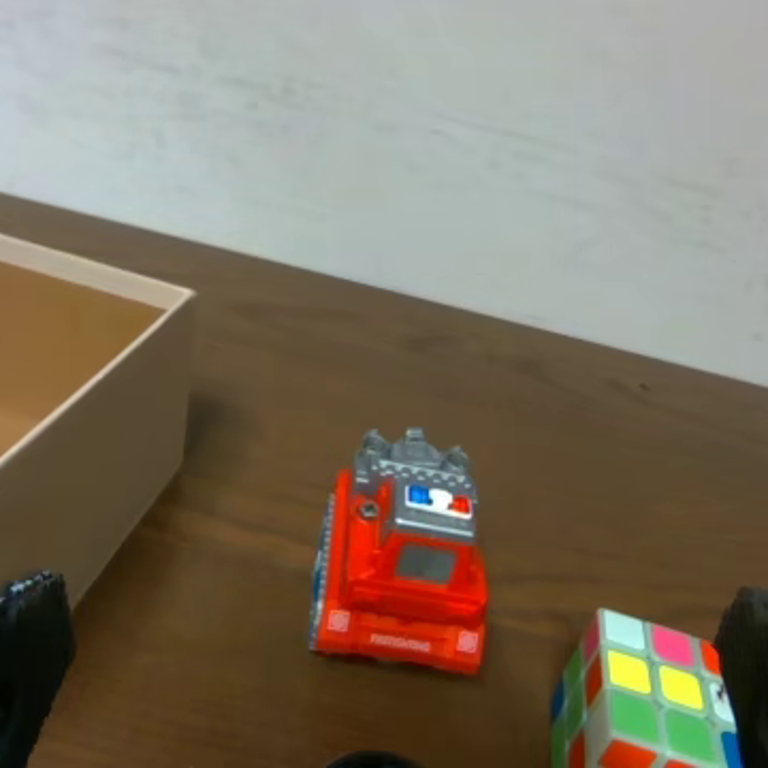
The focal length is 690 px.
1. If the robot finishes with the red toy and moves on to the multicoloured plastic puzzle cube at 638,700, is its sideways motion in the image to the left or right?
right
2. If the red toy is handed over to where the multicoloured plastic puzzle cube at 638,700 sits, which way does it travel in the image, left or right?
right
